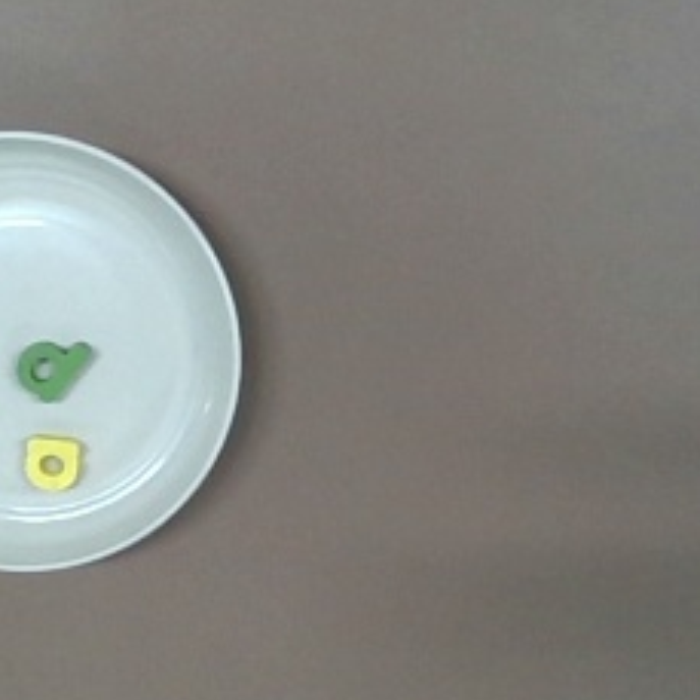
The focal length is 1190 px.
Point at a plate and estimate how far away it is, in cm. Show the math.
Pixel: (16, 316)
Edges: (18, 132), (18, 570)
Span in the image = 570 - 132 = 438 px
Physical span ≈ 19.8 cm
Depth = focal length × physical span / span in the image = 1190 × 19.8 / 438 = 53.8 cm
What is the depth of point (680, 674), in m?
0.568
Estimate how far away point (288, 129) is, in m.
0.532
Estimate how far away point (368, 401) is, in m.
0.550
